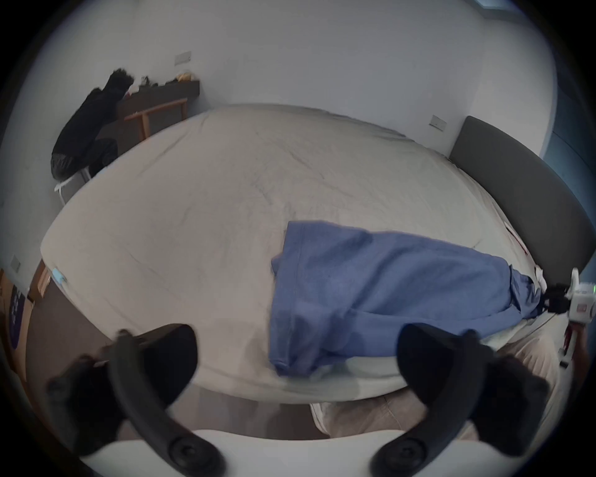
Is point [242, 207] or point [393, 205] the nearer one? Tell me briefly.
point [242, 207]

Tell me which of point [408, 247] and point [364, 125] is more distant from the lens. Answer in a sentence.
Point [364, 125] is the farther one.

What's the camera-distance offset of point [430, 273] beyond point [343, 351]? Tell me briefly.
Approximately 62 millimeters.

Give me the range from the camera to point [399, 253]. Tell me briefly.
210 millimeters from the camera.

What is the true 3D distance from point [364, 125] to point [408, 247]? Tell me briefly.
Just about 1066 millimeters.

